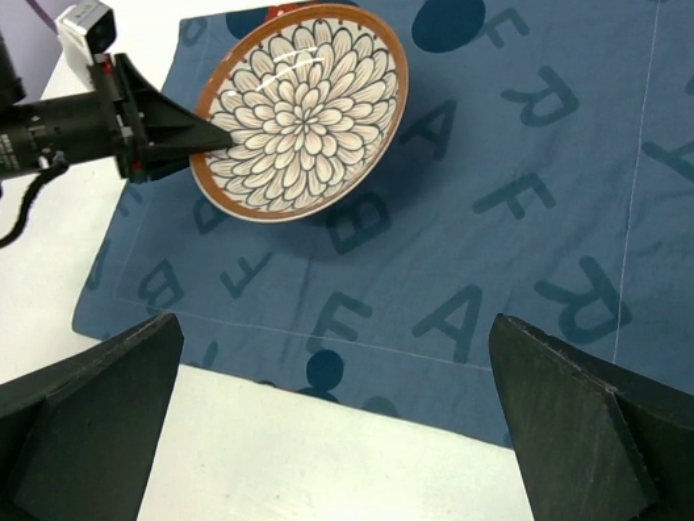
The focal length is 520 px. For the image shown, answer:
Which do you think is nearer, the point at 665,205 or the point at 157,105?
the point at 665,205

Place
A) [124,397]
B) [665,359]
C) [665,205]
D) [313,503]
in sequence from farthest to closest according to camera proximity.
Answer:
[313,503]
[665,205]
[665,359]
[124,397]

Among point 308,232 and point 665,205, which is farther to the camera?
point 308,232

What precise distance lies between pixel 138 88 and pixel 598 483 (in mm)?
451

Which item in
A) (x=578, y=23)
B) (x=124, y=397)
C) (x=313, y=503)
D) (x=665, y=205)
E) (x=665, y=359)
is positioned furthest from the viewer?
(x=578, y=23)

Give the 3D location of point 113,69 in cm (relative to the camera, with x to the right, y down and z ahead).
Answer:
(-19.6, -16.0, 42.3)

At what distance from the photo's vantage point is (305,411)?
1.380ft

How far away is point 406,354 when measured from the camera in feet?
1.315

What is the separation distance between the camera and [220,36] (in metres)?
0.627

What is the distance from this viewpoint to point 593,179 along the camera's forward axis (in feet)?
1.278

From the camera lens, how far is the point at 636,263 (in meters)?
0.359

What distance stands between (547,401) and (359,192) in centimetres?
37.3

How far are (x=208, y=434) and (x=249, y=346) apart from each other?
0.272ft

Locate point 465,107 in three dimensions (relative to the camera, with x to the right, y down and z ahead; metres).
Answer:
(0.104, -0.135, 0.455)

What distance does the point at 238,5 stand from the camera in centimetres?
63.7

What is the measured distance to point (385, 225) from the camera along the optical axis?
0.446 m

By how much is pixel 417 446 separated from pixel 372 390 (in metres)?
0.053

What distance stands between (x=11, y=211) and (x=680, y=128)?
772 millimetres

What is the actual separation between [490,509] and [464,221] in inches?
8.23

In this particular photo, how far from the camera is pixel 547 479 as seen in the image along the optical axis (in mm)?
109

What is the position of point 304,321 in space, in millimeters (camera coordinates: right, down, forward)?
(-37, 52, 445)

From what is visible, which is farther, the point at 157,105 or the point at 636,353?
the point at 157,105

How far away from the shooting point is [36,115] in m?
0.393
